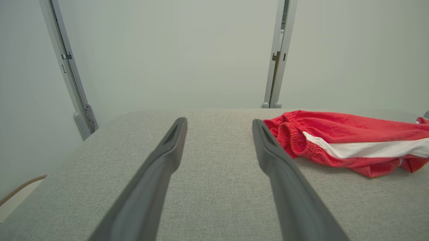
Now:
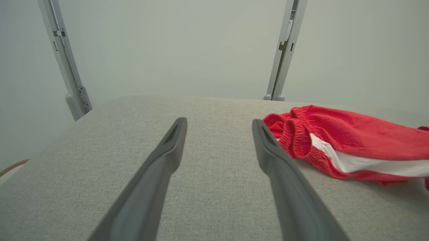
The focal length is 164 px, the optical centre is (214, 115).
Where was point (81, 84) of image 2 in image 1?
[87, 103]
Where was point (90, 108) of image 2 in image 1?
[96, 125]
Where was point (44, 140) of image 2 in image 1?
[54, 158]
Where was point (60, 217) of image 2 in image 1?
[85, 221]
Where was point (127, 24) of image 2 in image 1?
[130, 45]
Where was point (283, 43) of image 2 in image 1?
[275, 53]
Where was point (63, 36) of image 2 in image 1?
[70, 58]
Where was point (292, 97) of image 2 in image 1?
[289, 103]
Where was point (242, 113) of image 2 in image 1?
[240, 121]
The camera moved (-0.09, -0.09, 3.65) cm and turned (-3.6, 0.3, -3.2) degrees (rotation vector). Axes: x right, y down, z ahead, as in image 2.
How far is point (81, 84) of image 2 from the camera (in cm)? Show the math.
Same point in image 1: (87, 103)
Lens distortion: small
With the camera's turn undone = (87, 103) rotated by (3.6, -0.3, 3.2) degrees = (86, 85)
Parallax in x = 86 - 81 = 5 px, too small to triangulate
Estimated depth ≈ 83.7 cm
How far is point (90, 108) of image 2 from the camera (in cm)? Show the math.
Same point in image 1: (96, 125)
Lens distortion: small
With the camera's turn undone = (96, 125) rotated by (3.6, -0.3, 3.2) degrees = (95, 108)
Parallax in x = 95 - 90 = 5 px, too small to triangulate
Estimated depth ≈ 88.8 cm
